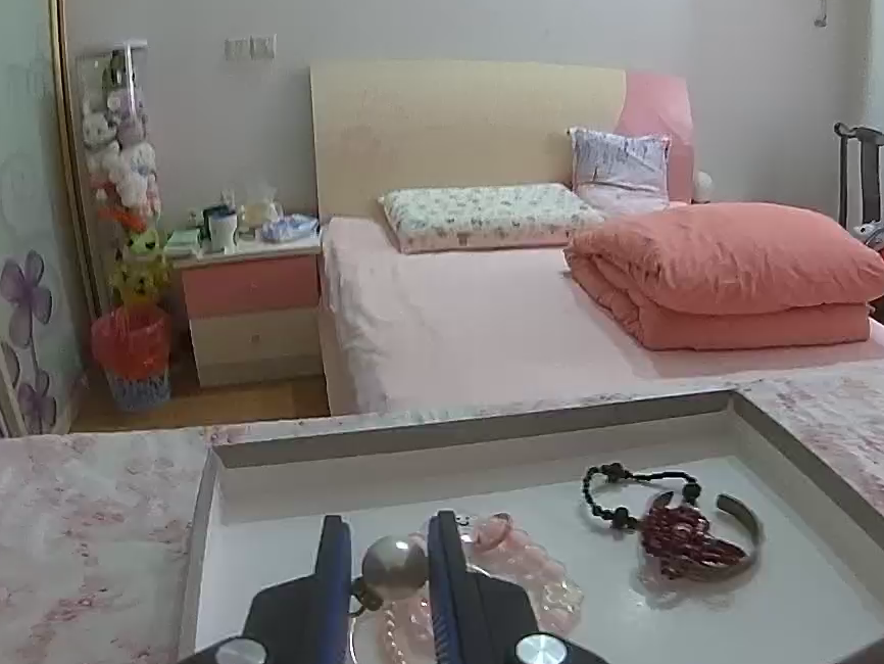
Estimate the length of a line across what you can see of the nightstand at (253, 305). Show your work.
True size ≈ 45.8 cm
Edges: (246, 241), (261, 379)
Size in the image = √((261 - 246)² + (379 - 241)²) = 139 px
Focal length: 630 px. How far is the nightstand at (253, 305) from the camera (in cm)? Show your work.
Depth = focal length · true size / size in the image = 630 · 45.8 / 139 = 207.6 cm
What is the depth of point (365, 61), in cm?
196.5
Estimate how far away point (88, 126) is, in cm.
175.2
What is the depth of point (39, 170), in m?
1.696
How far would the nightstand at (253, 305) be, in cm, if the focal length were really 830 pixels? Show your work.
Depth = focal length · true size / size in the image = 830 · 45.8 / 139 = 273.5 cm
